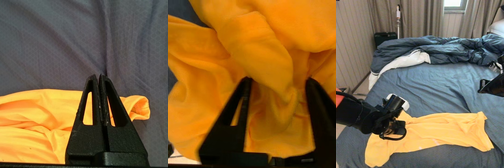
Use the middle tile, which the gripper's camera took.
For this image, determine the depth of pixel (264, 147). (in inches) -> 5.9 inches
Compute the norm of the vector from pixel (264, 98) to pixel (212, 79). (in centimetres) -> 5.6 centimetres
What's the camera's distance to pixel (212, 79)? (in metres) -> 0.155 metres
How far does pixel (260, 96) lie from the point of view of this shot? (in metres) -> 0.139 metres
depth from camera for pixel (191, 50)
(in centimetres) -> 14.1 centimetres
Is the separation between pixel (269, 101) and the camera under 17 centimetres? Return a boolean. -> true
